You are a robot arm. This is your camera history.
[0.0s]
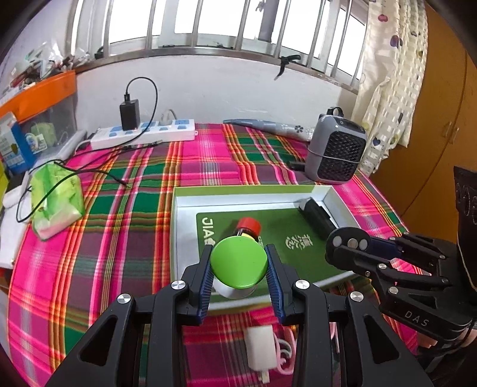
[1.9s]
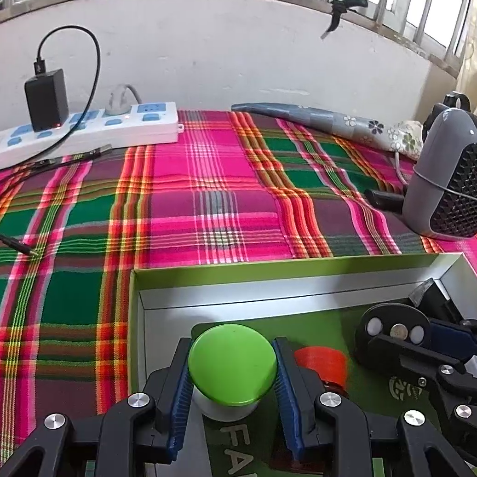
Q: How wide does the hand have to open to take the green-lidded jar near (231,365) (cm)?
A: about 3.3 cm
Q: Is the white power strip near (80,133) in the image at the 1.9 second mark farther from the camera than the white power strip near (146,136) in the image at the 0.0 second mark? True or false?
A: false
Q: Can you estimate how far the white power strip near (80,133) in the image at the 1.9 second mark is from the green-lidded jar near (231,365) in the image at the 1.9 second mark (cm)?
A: about 27.5 cm
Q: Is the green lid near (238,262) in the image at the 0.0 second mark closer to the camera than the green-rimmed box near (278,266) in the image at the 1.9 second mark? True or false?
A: true
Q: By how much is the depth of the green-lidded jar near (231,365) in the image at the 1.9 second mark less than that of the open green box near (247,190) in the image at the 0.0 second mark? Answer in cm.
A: 14.2 cm
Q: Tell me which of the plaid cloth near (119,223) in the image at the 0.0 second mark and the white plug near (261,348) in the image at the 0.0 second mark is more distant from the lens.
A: the plaid cloth
